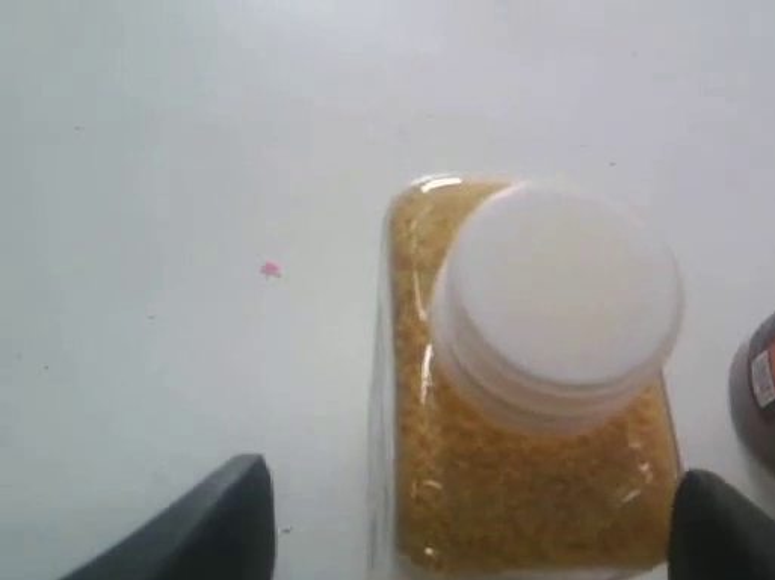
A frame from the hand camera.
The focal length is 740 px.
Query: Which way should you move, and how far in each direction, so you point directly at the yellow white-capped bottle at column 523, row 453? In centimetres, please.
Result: Right 0.8 centimeters; up 0.8 centimeters.
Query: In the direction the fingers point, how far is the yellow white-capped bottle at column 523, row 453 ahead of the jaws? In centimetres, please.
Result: 0.9 centimeters.
